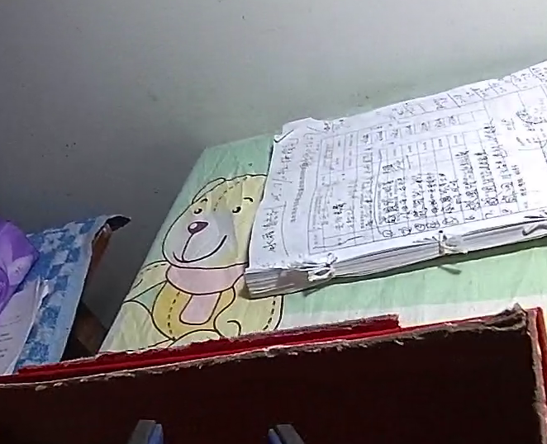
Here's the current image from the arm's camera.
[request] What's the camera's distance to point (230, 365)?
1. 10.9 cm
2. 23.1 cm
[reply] 2
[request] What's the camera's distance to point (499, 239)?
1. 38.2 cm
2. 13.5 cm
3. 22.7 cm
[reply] 1
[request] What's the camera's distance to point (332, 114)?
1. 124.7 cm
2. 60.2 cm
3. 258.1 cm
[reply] 2
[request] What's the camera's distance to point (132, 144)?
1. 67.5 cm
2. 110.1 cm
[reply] 1
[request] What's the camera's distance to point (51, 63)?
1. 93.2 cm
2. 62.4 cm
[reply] 2
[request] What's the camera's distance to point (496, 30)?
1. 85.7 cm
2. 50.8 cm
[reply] 2
